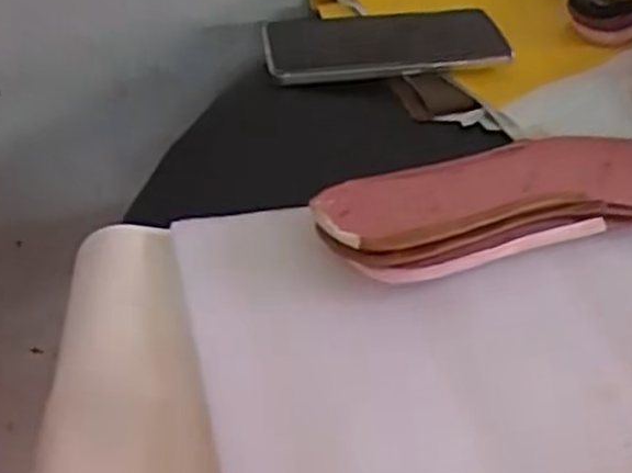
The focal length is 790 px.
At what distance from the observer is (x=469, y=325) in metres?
0.357

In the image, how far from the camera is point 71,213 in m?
0.632

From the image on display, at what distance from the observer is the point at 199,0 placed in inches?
26.47

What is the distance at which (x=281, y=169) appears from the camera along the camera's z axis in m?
0.528

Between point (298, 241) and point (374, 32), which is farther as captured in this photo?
point (374, 32)

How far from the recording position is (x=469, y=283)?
1.213 ft

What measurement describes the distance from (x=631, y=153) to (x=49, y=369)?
0.564 metres

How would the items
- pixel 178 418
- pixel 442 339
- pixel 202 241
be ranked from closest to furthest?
1. pixel 178 418
2. pixel 442 339
3. pixel 202 241

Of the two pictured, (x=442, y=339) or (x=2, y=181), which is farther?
(x=2, y=181)

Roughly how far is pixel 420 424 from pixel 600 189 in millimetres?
170

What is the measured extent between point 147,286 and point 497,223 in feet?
0.554

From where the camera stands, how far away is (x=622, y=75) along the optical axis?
0.537 m

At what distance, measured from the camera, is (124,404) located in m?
0.314

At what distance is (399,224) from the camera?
38.0cm

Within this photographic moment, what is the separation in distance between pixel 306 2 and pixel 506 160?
25.0 cm

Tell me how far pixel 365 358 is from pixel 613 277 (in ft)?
0.434

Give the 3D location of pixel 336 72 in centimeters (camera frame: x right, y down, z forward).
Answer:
(1.3, -10.3, 49.6)

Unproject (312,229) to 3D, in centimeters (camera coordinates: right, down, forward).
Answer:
(-0.2, -0.3, 37.0)

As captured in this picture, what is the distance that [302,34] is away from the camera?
591 millimetres

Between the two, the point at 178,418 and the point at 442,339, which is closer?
the point at 178,418

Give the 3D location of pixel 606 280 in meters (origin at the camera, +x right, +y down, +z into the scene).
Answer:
(0.140, 0.021, 0.379)

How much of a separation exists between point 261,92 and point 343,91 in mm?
53

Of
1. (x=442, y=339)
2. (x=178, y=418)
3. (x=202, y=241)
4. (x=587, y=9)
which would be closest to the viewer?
(x=178, y=418)
